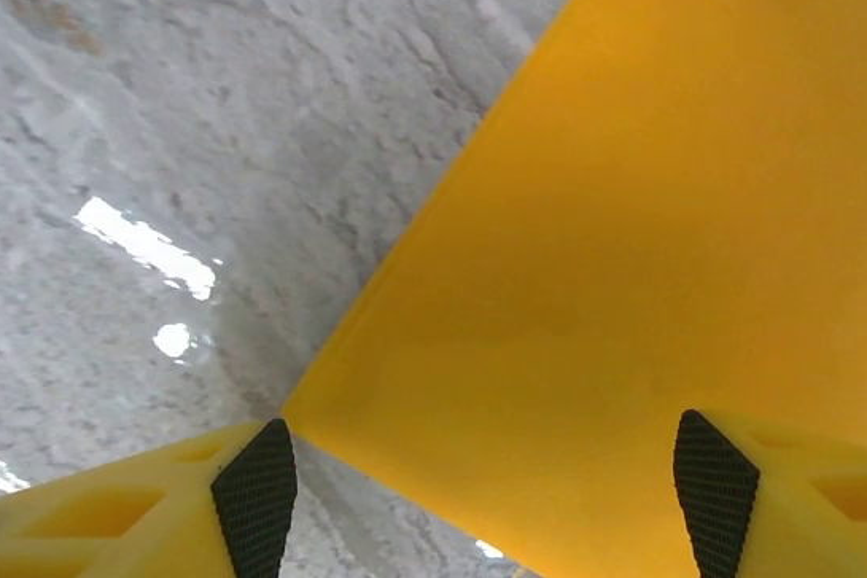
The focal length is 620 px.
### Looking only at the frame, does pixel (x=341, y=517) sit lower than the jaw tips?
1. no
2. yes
2. yes

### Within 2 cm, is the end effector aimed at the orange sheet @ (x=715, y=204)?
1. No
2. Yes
1. No

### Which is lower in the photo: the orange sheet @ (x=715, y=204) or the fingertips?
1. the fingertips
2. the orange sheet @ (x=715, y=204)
1. the fingertips

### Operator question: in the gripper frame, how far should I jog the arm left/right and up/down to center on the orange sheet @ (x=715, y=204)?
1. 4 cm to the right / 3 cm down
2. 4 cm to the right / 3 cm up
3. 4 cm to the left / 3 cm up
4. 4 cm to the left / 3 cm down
2. 4 cm to the right / 3 cm up

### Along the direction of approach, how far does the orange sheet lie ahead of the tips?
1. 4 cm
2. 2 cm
2. 2 cm

